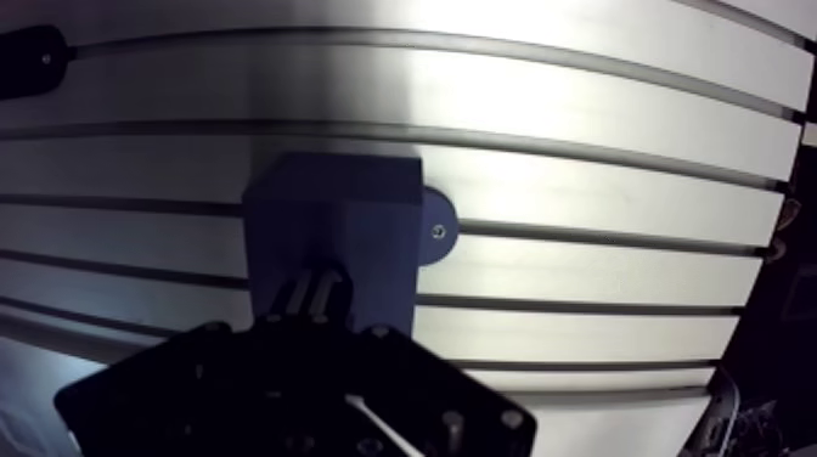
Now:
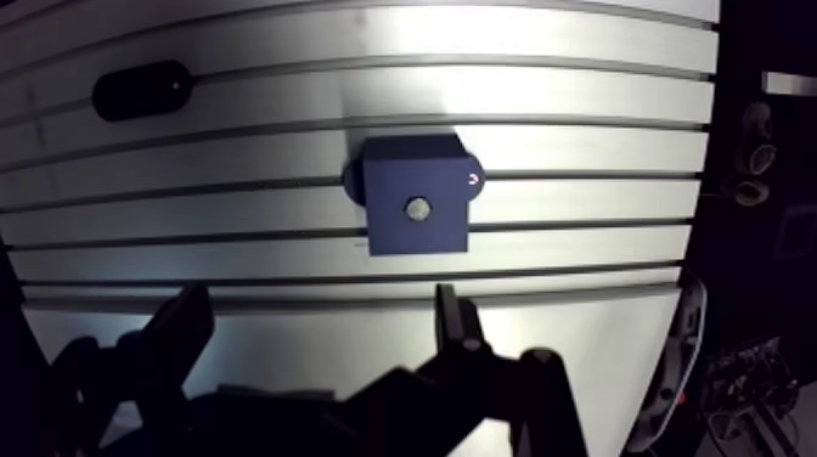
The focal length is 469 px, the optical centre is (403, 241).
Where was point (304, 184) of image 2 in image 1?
[198, 209]
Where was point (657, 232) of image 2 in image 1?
[692, 324]
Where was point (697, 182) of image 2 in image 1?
[757, 261]
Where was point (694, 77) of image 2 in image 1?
[776, 112]
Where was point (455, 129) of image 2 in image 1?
[420, 151]
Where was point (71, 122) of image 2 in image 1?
out of view
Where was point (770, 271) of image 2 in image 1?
[774, 333]
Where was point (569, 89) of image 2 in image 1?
[601, 106]
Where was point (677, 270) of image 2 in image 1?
[710, 372]
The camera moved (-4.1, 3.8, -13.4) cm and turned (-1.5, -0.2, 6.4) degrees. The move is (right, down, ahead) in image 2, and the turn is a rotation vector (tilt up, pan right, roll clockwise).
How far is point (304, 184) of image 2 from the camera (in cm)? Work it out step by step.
In image 1: (198, 209)
Lens distortion: too large to triangulate
Estimated depth ≈ 40.3 cm
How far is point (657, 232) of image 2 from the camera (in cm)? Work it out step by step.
In image 1: (692, 324)
Lens distortion: too large to triangulate
Estimated depth ≈ 42.4 cm
